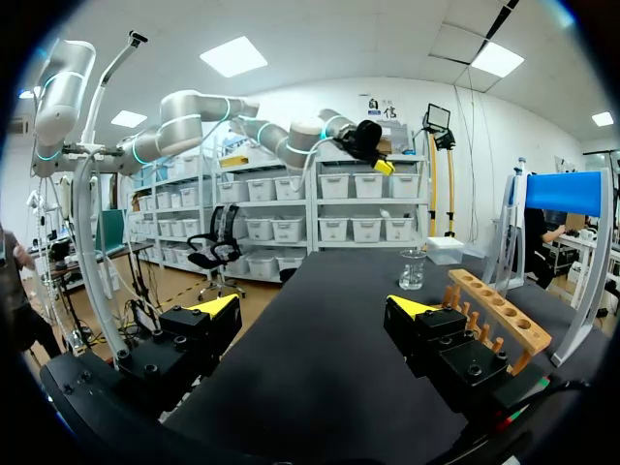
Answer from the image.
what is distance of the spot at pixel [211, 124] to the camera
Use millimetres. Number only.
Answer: 2644
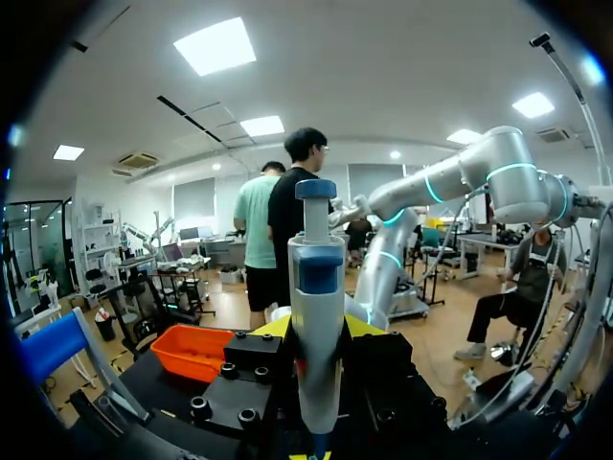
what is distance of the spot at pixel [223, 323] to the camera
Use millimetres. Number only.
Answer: 2060
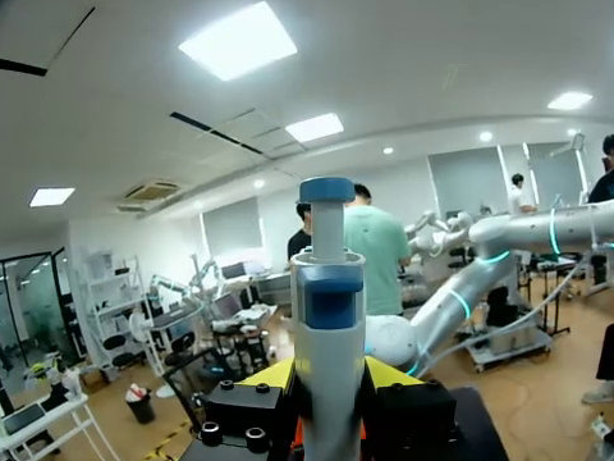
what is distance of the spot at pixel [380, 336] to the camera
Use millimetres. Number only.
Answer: 446
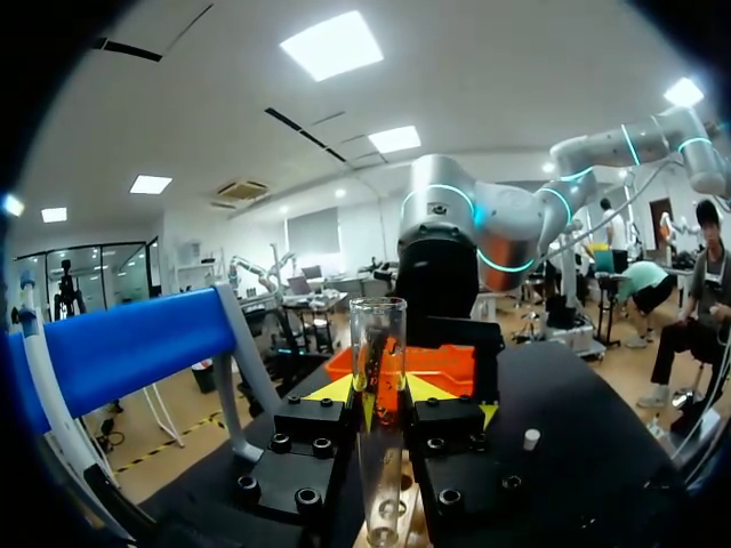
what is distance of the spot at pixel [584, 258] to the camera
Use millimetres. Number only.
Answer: 1739
